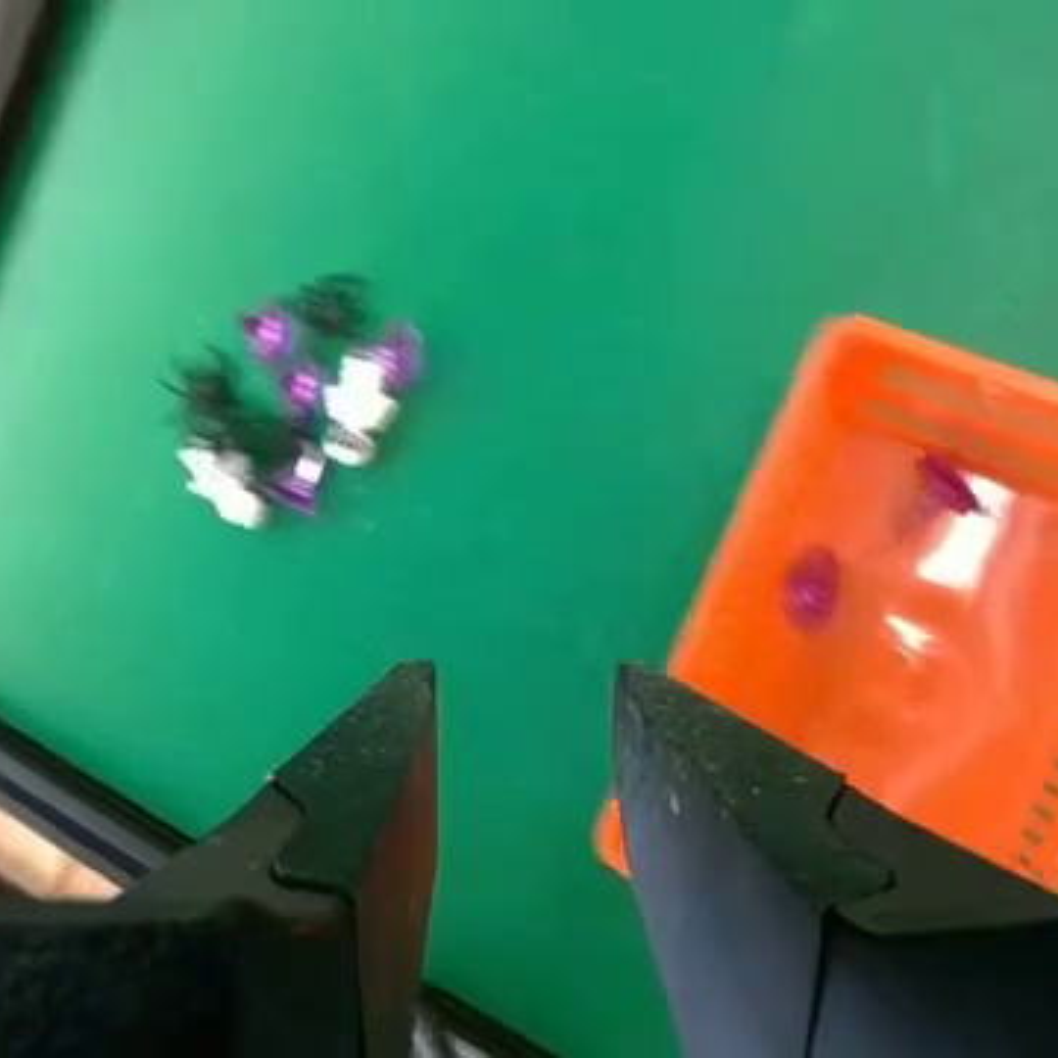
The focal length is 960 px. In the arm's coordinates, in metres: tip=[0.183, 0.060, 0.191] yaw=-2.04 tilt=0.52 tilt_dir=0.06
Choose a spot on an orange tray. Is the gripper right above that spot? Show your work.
Orange tray: at (1015, 689)
Spot straight below the gripper: (652, 652)
Gap right in the picture ≈ 0.102 m
Gap up in the picture ≈ -0.010 m
Picture right, in the arm's axes = (cos(yaw), sin(yaw)) = (cos(-2.04), sin(-2.04)) = (-0.452, -0.892)
Picture up, in the arm's axes = (-sin(yaw), cos(yaw)) = (0.892, -0.452)
Move = gap right × picture right + gap up × picture up = 0.102 × (-0.452, -0.892) + (-0.010) × (0.892, -0.452) = (-0.055, -0.086) m
New position = tip + move = (0.183, 0.060) + (-0.055, -0.086) = (0.128, -0.026) m
Distance to move = √((-0.055)² + (-0.086)²) = 0.102 m
Lined up (within 0.02 m)? 0.102 ≥ 0.02, so no
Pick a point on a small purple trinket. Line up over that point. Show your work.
Small purple trinket: at (815, 577)
Spot straight below the gripper: (652, 652)
Gap right in the picture ≈ 0.049 m
Gap up in the picture ≈ 0.023 m
Picture right, in the arm's axes = (cos(yaw), sin(yaw)) = (cos(-2.04), sin(-2.04)) = (-0.452, -0.892)
Picture up, in the arm's axes = (-sin(yaw), cos(yaw)) = (0.892, -0.452)
Move = gap right × picture right + gap up × picture up = 0.049 × (-0.452, -0.892) + 0.023 × (0.892, -0.452) = (-0.002, -0.054) m
New position = tip + move = (0.183, 0.060) + (-0.002, -0.054) = (0.181, 0.006) m
Distance to move = √((-0.002)² + (-0.054)²) = 0.054 m
Lined up to begin with (within 0.02 m)? 0.054 ≥ 0.02, so no
